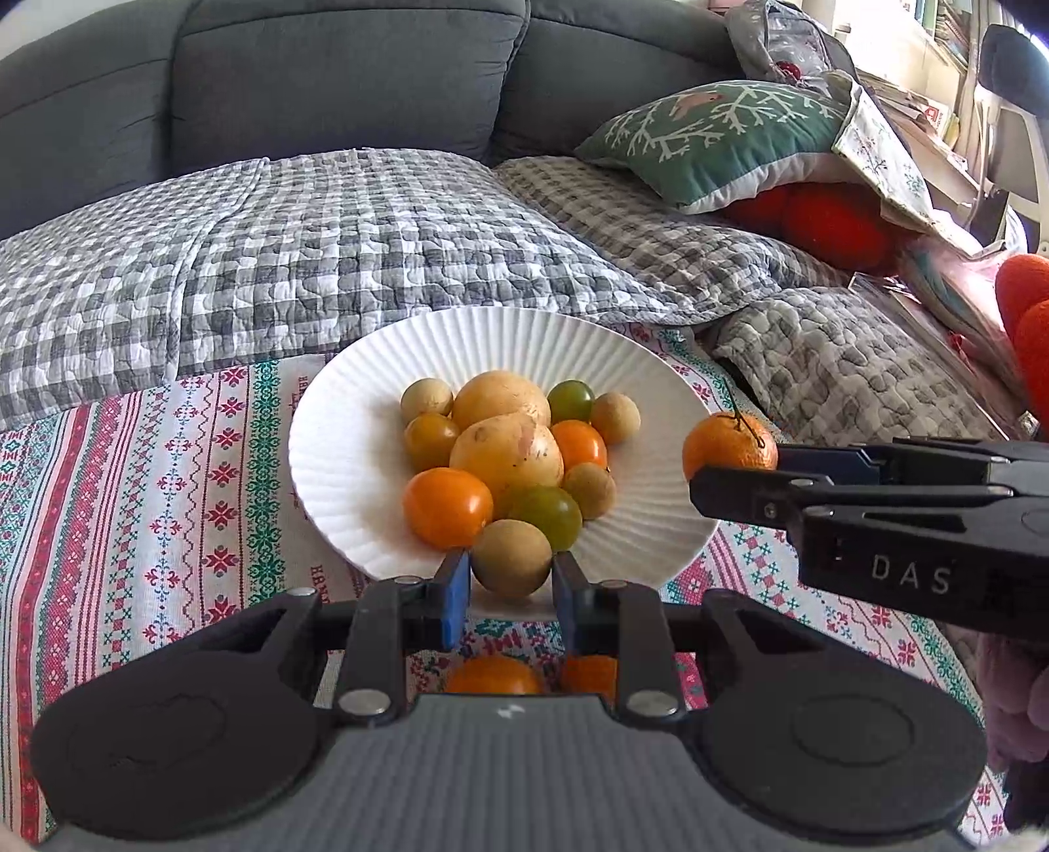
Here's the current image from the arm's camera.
The small tan round fruit seen at 512,558 less wide than 1 centimeter? -> no
Next: the small tan round fruit seen at 512,558 or the patterned cloth seen at 164,471, which is closer to the camera? -> the small tan round fruit
What's the distance from my viewpoint to the white ribbed plate seen at 341,451? A rough figure will do. -> about 22 centimeters
Judging from the image, how far is the small tan round fruit seen at 512,558 from the patterned cloth seen at 164,471? A rough figure will do. -> about 21 centimeters
